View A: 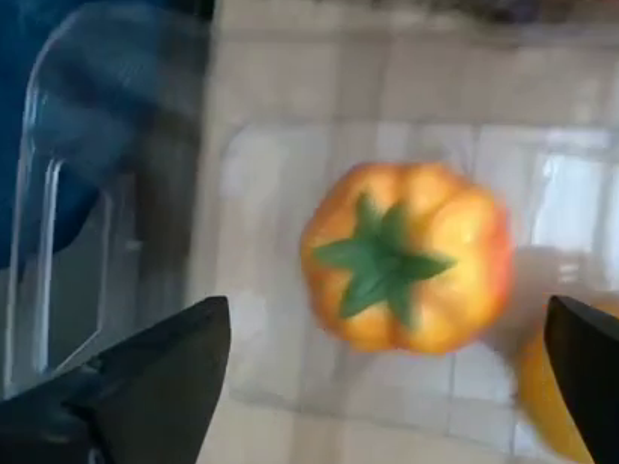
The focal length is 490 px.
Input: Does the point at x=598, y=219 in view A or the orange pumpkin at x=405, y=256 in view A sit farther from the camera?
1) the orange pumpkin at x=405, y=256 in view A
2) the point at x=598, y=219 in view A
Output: 2) the point at x=598, y=219 in view A
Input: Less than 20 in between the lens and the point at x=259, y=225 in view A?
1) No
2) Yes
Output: 2) Yes
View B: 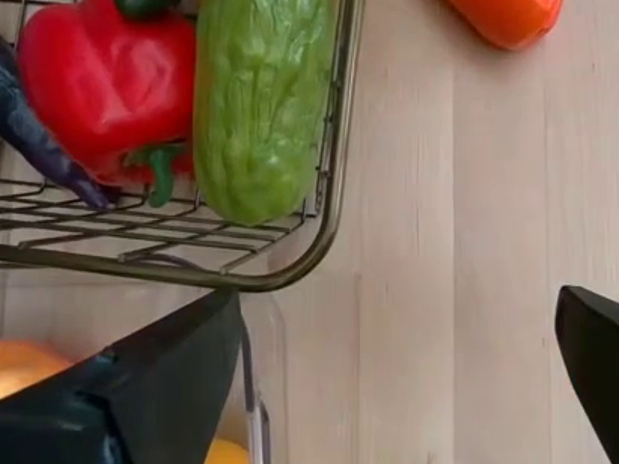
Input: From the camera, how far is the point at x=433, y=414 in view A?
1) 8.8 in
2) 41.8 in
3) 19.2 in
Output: 1) 8.8 in
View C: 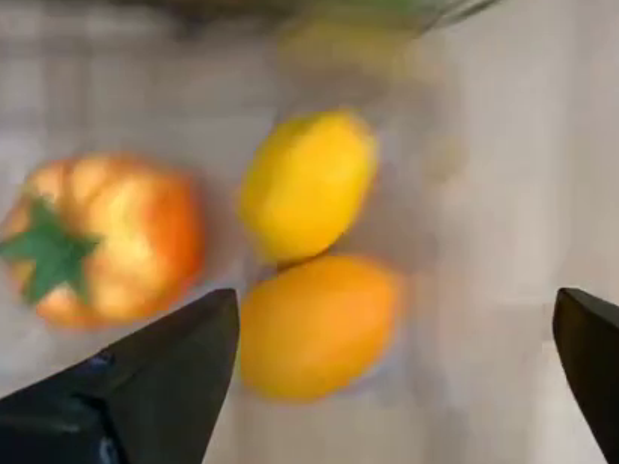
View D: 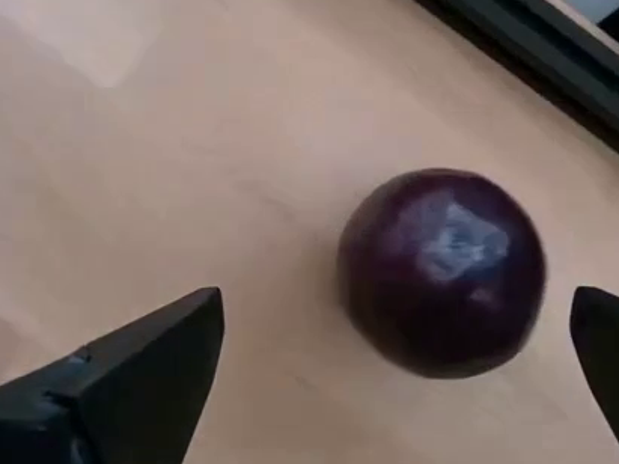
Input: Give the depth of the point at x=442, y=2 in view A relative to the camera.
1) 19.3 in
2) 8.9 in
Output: 2) 8.9 in
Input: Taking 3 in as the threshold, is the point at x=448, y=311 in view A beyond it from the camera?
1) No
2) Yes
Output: 2) Yes
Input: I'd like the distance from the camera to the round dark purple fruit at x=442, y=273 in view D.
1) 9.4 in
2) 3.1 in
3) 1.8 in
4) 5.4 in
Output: 4) 5.4 in
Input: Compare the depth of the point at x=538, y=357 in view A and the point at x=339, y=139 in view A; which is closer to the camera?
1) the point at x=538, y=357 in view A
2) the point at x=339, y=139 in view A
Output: 1) the point at x=538, y=357 in view A
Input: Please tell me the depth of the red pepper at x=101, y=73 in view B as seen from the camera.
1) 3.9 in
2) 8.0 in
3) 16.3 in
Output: 2) 8.0 in
